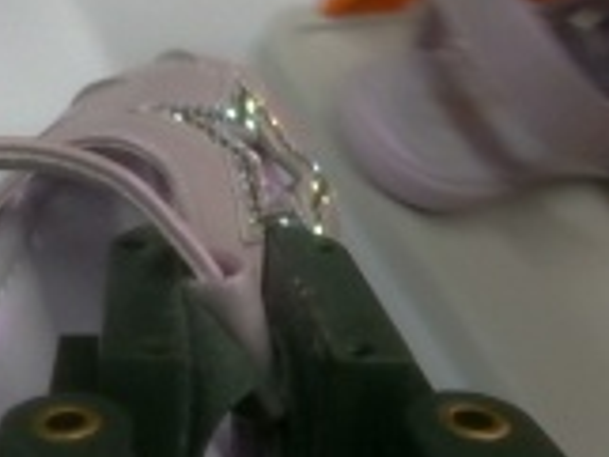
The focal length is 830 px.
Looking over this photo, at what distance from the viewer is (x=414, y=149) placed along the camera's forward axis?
0.778 feet

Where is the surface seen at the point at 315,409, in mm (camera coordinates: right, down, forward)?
(1, 17, 78)

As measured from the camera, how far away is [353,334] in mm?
82

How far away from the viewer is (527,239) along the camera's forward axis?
0.267 metres

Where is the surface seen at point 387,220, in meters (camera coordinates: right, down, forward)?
(0.022, -0.002, 0.242)

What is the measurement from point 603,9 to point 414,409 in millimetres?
277

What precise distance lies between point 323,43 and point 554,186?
89 millimetres

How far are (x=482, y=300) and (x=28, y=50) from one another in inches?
5.77

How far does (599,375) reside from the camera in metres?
0.246

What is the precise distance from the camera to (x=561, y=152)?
22.8 cm

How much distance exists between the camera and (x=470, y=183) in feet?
0.799

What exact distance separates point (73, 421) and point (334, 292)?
1.30 inches

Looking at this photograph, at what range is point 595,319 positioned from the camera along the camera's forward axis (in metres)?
0.260

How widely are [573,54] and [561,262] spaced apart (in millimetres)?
102

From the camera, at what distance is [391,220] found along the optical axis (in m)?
0.242

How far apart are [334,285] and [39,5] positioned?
18.8 cm

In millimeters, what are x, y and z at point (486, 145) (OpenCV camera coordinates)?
(51, -24, 253)

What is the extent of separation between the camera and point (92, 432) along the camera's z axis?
2.58 inches
